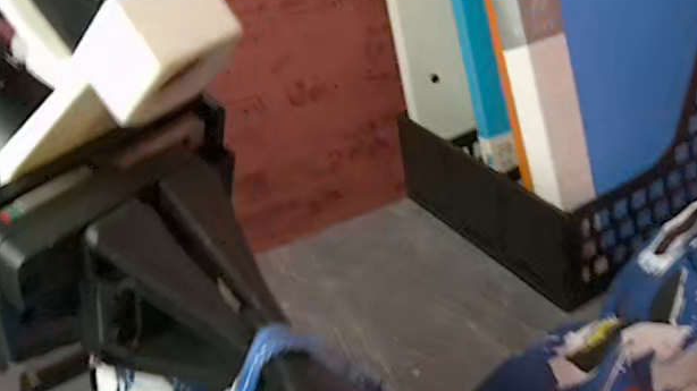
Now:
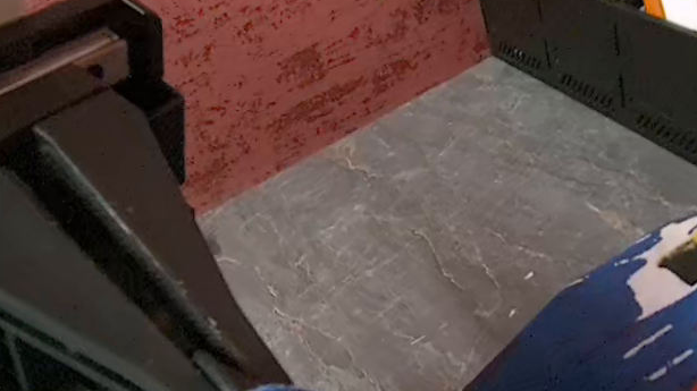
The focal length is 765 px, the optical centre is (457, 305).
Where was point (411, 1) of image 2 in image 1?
[346, 146]
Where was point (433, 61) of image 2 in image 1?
[358, 195]
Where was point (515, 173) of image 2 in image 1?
[415, 292]
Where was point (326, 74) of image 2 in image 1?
[270, 194]
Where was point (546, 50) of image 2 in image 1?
[449, 200]
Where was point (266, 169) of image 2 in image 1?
hidden
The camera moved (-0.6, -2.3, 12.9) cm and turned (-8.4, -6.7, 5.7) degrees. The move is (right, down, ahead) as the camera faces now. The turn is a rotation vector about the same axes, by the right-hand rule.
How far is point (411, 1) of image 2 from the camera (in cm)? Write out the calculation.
Same point in image 1: (346, 146)
Lens distortion: small, but non-square pixels can throw off triangulation
Estimated depth ≈ 63.8 cm
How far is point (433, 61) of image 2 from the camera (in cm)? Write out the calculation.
Same point in image 1: (358, 195)
Lens distortion: small, but non-square pixels can throw off triangulation
Estimated depth ≈ 67.3 cm
